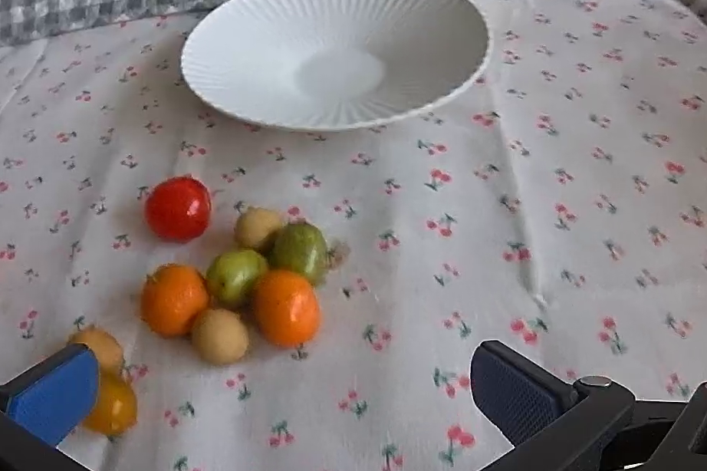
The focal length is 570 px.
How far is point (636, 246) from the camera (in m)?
0.27
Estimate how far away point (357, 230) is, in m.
0.32
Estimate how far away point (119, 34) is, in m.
0.51
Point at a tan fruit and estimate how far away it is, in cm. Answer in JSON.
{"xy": [113, 349], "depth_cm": 27.2}
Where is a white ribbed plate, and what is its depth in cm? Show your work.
Position in the image: (343, 47)
Edge pixels: (181, 67), (488, 31)
Size in pixels = √((488 − 181)² + (67 − 31)²) = 309 px
Real size ≈ 21.5 cm
Depth = focal length × real size ÷ size in pixels = 570 × 21.5 ÷ 309 = 39.7 cm
